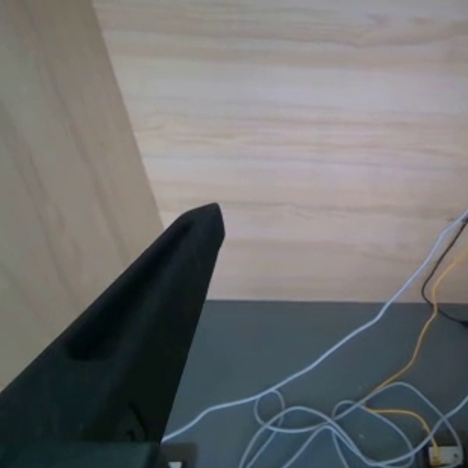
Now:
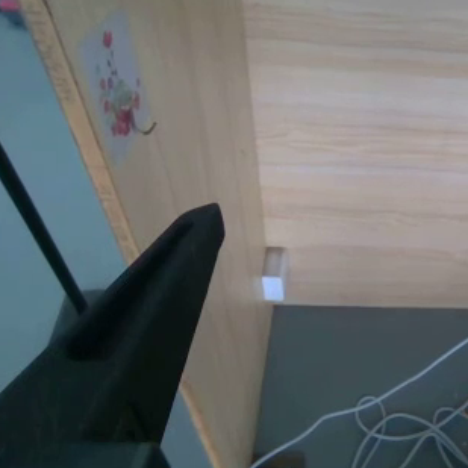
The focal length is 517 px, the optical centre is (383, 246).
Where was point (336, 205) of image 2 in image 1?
[228, 197]
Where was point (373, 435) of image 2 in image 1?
[268, 427]
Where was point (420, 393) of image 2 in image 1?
[322, 385]
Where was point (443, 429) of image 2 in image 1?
[339, 422]
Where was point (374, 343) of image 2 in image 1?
[283, 335]
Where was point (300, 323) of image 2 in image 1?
[211, 316]
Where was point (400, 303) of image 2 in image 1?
[314, 297]
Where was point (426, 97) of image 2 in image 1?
[293, 87]
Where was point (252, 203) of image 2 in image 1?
[128, 193]
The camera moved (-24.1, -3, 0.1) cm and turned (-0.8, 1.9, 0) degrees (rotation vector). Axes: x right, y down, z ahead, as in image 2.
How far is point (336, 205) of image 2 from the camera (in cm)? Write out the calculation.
In image 1: (228, 197)
Lens distortion: small
With the camera's turn undone = (228, 197) rotated by (0.8, -1.9, 0) degrees = (209, 189)
Disparity in x = 209 - 336 = -127 px
Pixels from centre = 209 - 383 = -174 px
Depth = (focal length · move right - pixels from centre · move ahead) / disparity = (517 · (-24.1) - (-174) · 0.1) / (-127) = (-12459.7 - (-17.4)) / (-127) = -12442.3 / (-127) = 98.0 cm
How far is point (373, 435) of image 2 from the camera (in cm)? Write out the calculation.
In image 1: (268, 427)
Lens distortion: small
With the camera's turn undone = (268, 427) rotated by (0.8, -1.9, 0) degrees = (250, 420)
Disparity in x = 250 - 373 = -123 px
Pixels from centre = 250 - 383 = -133 px
Depth = (focal length · move right - pixels from centre · move ahead) / disparity = (517 · (-24.1) - (-133) · 0.1) / (-123) = (-12459.7 - (-13.3)) / (-123) = -12446.4 / (-123) = 101.2 cm
